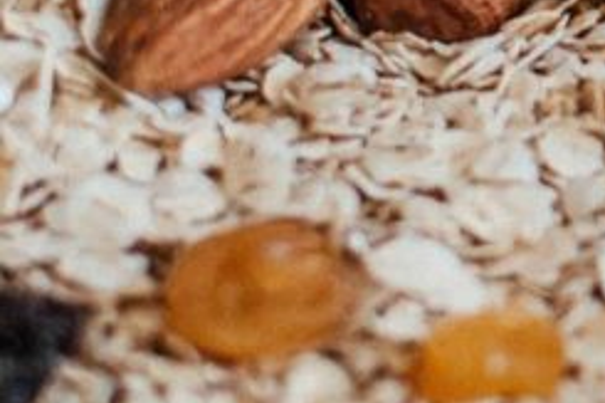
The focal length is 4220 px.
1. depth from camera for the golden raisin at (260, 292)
Roughly 33.8cm
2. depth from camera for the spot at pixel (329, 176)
Roughly 35.1cm
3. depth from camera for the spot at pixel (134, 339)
Roughly 33.9cm
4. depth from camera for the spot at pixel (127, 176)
Roughly 34.9cm
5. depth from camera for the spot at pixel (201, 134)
Roughly 35.3cm
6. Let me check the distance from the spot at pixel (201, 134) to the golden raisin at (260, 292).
Roughly 2.0cm
